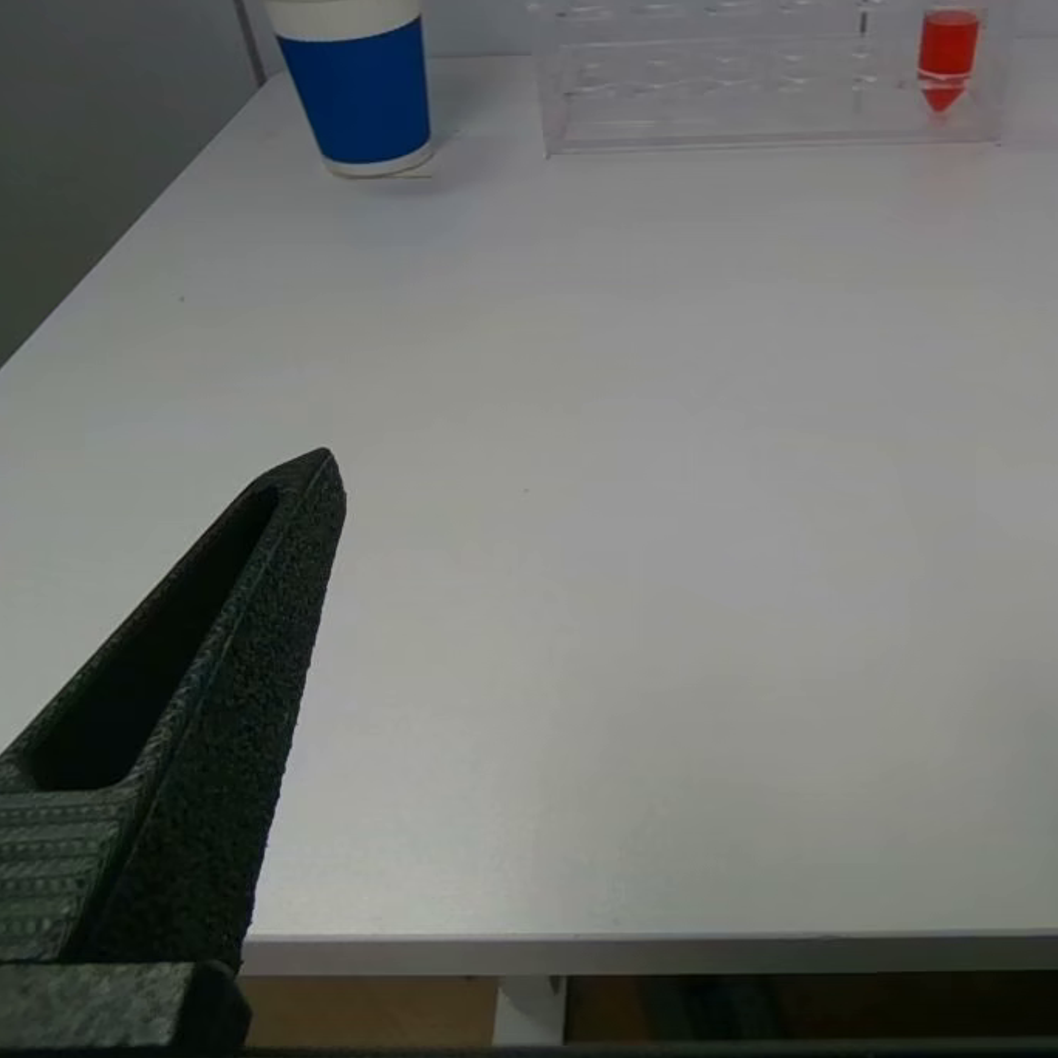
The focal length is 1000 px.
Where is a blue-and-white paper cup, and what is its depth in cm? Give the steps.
Pixel: (345, 20)
Edge pixels: (290, 70), (424, 60)
Size in pixels = √((424 - 290)² + (70 - 60)²) = 134 px
True size ≈ 6.5 cm
Depth = focal length × true size / size in pixels = 1000 × 6.5 / 134 = 48.5 cm
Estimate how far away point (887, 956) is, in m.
0.211
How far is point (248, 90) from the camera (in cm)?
75.9
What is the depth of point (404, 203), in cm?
48.7
